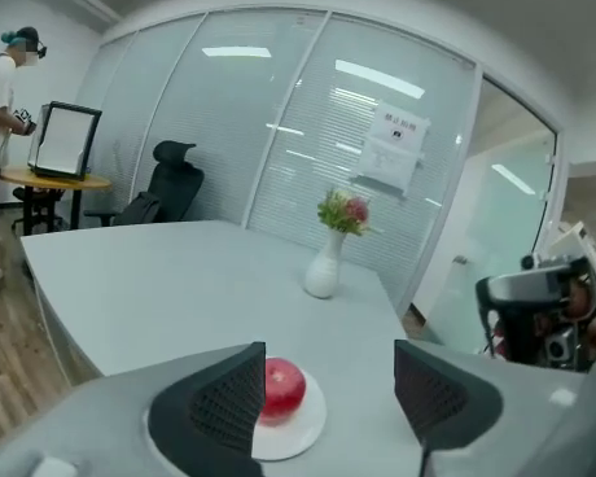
Q1. What's the range from the camera to the apple at pixel (286, 386)? Use mm. Number only.
A1. 180

Q2. How far is the apple at pixel (286, 386) from point (403, 214)? Use mm. Number only.
A2. 1097

Q3. From where the camera is, is point (492, 157) the more distant one compared to point (403, 214)?
A3. Yes.

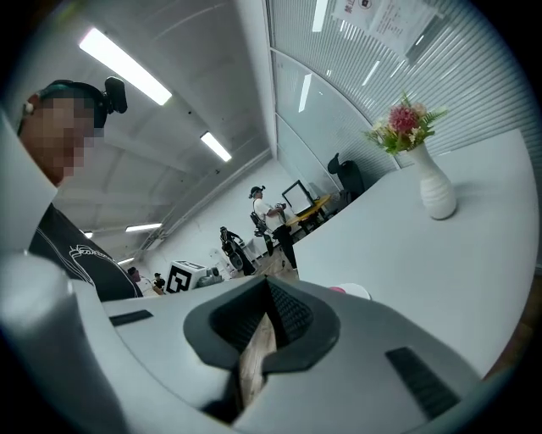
Q4. What's the range from the camera to the plate at pixel (354, 292)? Use mm. Number only.
A4. 254

Q5. How far is point (306, 245) from the plate at pixel (354, 292)? Use mm. Number only.
A5. 562

Q6. From where the camera is, is point (291, 132) the more distant one compared to point (223, 109)?
A6. No.

